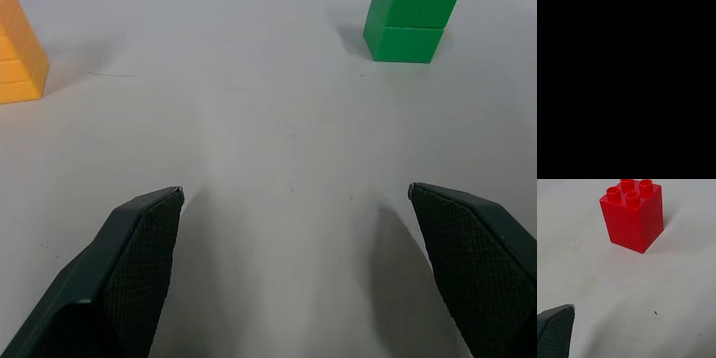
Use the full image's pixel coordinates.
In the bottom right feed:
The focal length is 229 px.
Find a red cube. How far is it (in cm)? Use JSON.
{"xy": [632, 213], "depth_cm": 14.8}
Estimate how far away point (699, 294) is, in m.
0.138
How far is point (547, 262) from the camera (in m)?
0.182
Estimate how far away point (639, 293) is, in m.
0.147
